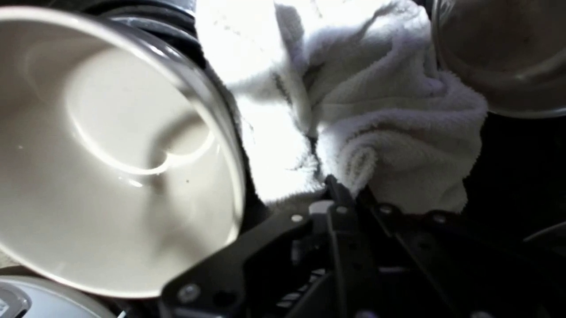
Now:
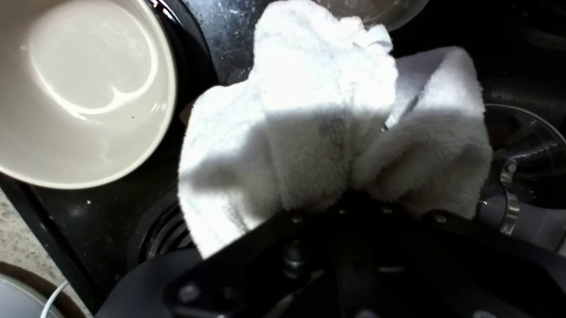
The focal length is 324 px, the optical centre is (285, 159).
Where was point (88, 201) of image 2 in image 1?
hidden
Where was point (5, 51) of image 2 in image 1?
[39, 115]
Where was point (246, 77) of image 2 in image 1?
hidden
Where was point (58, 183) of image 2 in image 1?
[105, 291]
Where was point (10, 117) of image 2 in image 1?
[51, 195]
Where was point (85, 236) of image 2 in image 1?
hidden
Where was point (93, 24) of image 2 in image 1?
[139, 75]
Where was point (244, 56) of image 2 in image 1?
hidden
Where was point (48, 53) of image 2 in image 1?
[89, 109]
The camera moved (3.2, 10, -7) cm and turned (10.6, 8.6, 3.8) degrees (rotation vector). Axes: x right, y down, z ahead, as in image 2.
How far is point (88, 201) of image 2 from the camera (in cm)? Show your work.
Same point in image 1: hidden, so can't triangulate
Depth: about 32.4 cm
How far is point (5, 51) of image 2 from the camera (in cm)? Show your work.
Same point in image 1: (39, 115)
Lens distortion: small
Without the rotation = (39, 115) rotated by (-10.6, -8.6, -3.8) degrees = (-48, 194)
Disparity in y = 194 - 51 = 143 px
Pixels from centre = 194 - 159 = 35 px
Depth = (focal length * move down - pixels from centre * move ahead) / disparity = (324 * 10 - 35 * (-7)) / 143 = (3240 - (-245)) / 143 = 3485 / 143 = 24.4 cm
